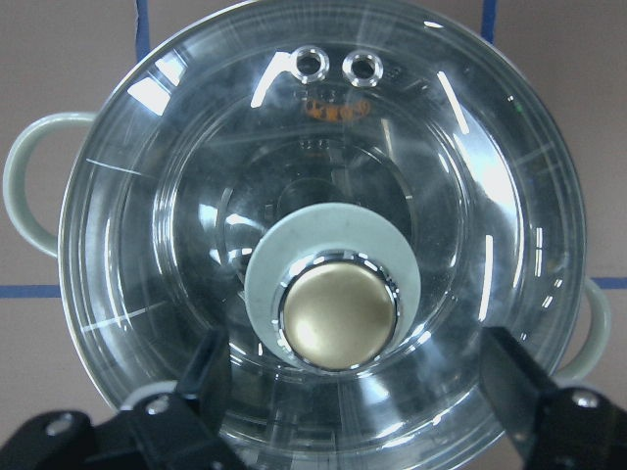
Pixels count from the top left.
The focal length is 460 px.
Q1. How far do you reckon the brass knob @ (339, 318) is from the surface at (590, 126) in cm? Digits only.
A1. 28.7

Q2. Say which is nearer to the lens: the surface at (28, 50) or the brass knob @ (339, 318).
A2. brass knob @ (339, 318)

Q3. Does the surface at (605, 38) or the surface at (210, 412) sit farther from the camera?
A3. surface at (605, 38)

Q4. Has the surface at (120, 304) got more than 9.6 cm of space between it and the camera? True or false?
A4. true

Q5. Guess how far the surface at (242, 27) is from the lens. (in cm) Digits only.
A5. 19.1

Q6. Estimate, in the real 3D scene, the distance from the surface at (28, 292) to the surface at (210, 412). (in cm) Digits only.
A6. 29.9

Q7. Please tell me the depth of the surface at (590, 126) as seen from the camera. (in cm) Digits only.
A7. 33.7

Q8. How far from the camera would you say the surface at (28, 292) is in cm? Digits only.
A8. 34.8

